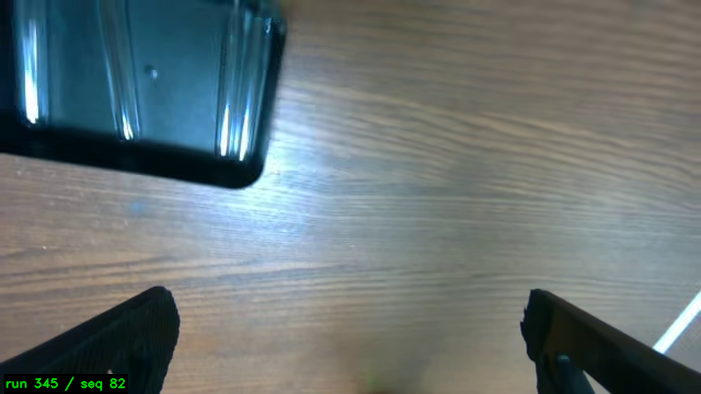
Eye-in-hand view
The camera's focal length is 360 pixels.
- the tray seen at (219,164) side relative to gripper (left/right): left
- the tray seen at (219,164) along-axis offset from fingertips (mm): 192
